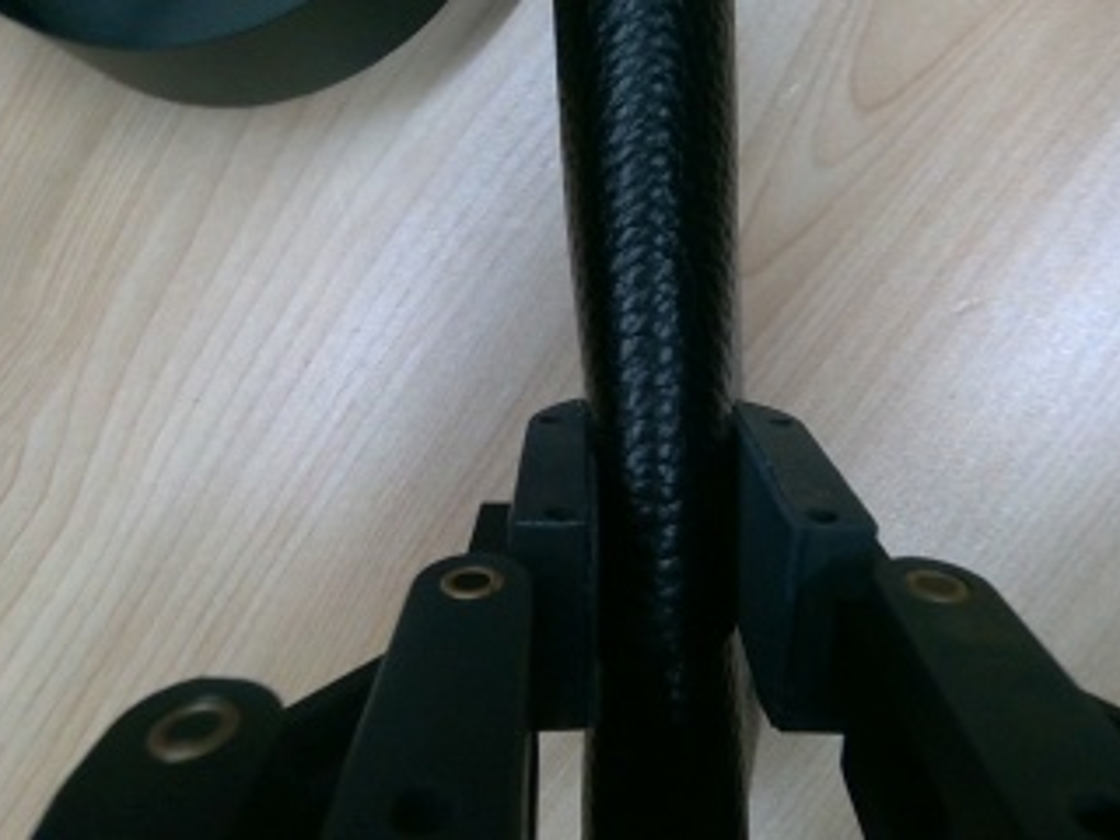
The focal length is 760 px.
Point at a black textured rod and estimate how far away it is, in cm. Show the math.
Pixel: (642, 47)
Endpoints: (592, 420), (728, 415)
Apparent size = √((728 - 592)² + (420 - 415)²) = 136 px
Actual size ≈ 1.7 cm
Distance from the camera = focal length × actual size / apparent size = 760 × 1.7 / 136 = 9.5 cm
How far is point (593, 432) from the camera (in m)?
0.10
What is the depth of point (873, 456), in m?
0.17
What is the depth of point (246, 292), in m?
0.19
